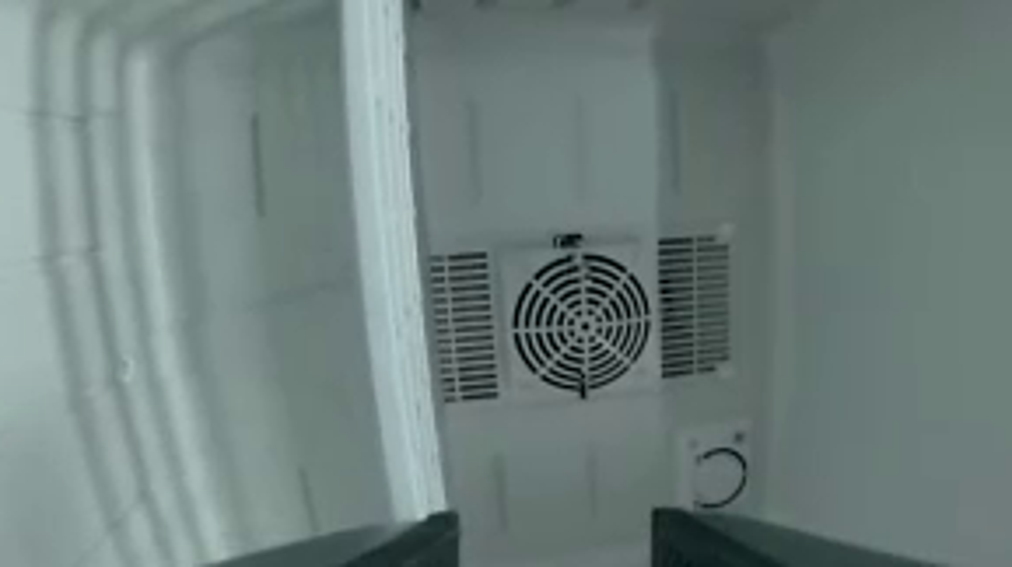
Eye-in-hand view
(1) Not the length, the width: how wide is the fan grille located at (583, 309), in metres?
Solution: 0.082 metres
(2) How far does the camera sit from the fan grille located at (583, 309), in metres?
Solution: 0.309 metres
